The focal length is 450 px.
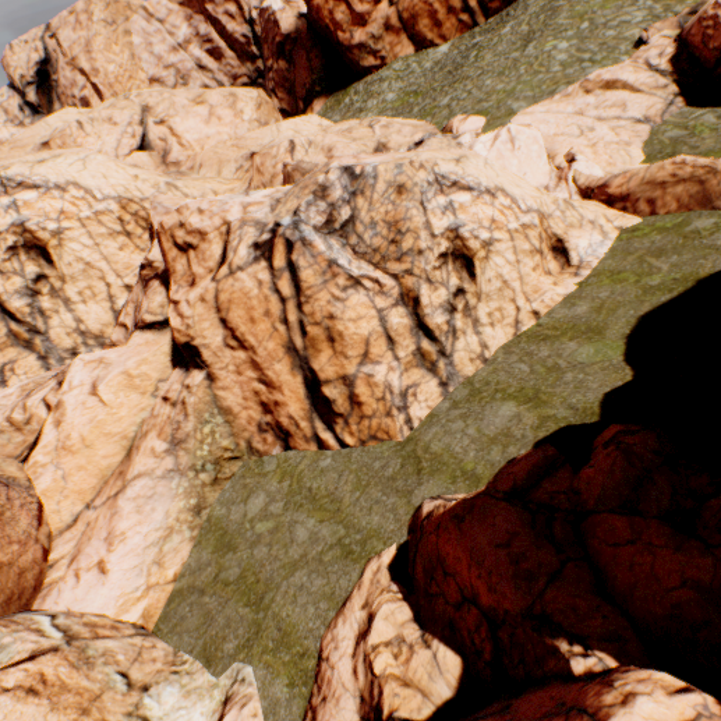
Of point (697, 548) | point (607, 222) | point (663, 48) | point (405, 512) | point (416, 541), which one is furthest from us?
point (663, 48)

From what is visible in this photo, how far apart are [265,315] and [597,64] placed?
2751cm

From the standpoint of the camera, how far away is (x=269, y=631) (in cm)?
1139

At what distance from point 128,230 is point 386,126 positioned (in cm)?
1822

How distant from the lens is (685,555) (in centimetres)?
663

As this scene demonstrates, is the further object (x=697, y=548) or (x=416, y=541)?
(x=416, y=541)

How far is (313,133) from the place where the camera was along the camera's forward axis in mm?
35319

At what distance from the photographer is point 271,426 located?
55.7 ft

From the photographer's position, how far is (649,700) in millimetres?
4394

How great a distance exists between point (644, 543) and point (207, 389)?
1476 cm

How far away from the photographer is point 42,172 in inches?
1114

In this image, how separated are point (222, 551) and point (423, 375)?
28.8 feet

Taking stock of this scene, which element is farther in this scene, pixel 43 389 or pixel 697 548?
pixel 43 389

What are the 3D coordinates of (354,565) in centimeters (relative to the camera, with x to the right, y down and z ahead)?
(-12, 541, 1158)

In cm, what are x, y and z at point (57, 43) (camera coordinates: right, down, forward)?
(-4783, -5019, 7620)

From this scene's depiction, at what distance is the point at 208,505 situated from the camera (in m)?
16.7

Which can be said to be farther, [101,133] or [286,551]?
[101,133]

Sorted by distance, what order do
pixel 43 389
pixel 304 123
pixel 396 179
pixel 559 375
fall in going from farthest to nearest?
pixel 304 123, pixel 43 389, pixel 396 179, pixel 559 375

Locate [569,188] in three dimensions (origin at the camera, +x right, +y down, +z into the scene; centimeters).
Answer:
(950, -772, 1991)

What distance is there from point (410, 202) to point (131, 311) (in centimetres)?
1581

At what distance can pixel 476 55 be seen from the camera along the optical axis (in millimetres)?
38729

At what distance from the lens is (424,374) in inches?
583

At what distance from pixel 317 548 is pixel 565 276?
42.7ft
